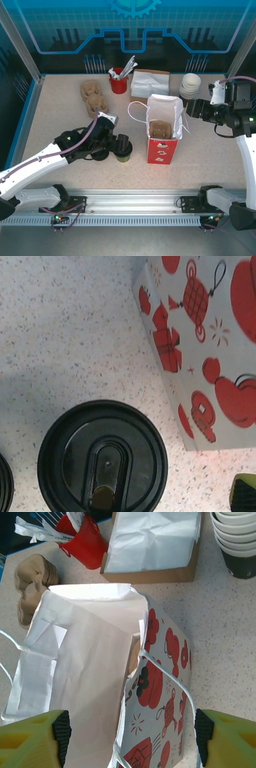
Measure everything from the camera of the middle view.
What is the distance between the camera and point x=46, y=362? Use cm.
Looks like 30.6 cm.
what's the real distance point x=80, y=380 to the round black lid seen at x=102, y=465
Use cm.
Looks like 14.8 cm.
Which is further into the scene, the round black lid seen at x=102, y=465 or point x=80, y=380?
Point x=80, y=380 is the farther one.
